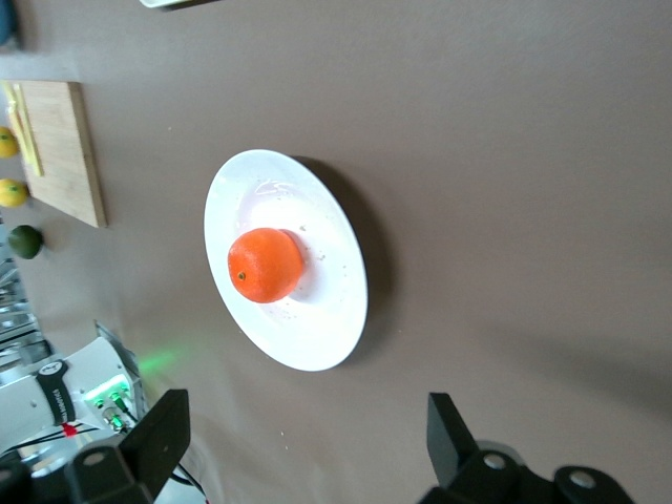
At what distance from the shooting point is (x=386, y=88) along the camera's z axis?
1.005 feet

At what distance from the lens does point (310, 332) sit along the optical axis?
0.42 m

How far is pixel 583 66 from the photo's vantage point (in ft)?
0.74

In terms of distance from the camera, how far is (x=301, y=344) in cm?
42.2

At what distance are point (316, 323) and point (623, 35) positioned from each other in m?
0.33

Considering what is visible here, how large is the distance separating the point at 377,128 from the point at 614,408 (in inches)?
10.19

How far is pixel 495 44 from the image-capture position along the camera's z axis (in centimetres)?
25.2

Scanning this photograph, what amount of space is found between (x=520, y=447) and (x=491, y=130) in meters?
0.24

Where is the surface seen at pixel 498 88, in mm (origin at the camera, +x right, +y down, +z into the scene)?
(102, -105, 258)

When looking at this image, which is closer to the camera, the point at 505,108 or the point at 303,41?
the point at 505,108

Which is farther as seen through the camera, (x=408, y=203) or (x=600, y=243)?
(x=408, y=203)

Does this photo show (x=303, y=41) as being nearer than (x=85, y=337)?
Yes

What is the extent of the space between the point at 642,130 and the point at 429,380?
243mm

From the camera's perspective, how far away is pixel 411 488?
41.3 centimetres

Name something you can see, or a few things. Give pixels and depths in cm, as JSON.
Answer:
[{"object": "round white plate", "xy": [320, 332], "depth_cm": 40.6}, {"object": "small red-orange orange", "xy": [266, 264], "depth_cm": 37.4}]

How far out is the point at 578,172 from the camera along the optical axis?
0.24 m

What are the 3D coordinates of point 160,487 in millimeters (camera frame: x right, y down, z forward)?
(-56, 73, 126)

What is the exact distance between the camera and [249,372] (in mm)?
551
